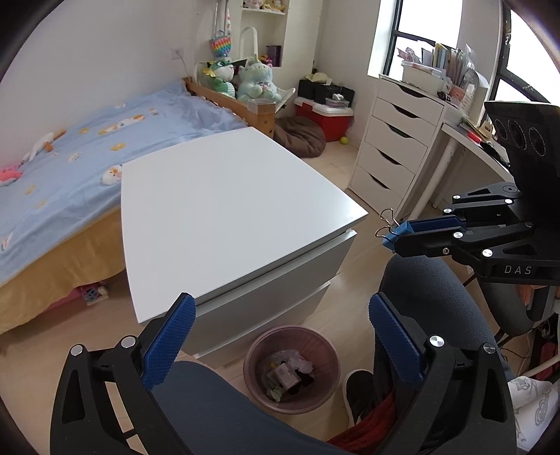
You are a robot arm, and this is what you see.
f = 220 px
the small mauve box seen at (285, 376) ↔ the point at (308, 176) distance (cm)	49.1
depth to the brown beanbag seen at (301, 134) (cm)	142.9
distance from the mauve trash bin seen at (316, 346) to the point at (224, 74) (cm)	138.1
camera range to the red cooler seen at (325, 119) (cm)	141.7
less depth (the mauve trash bin seen at (316, 346) vs the blue binder clip seen at (388, 239))	blue binder clip
proximity winner the shoe seen at (357, 388) vs the white drawer cabinet seen at (227, 196)	white drawer cabinet
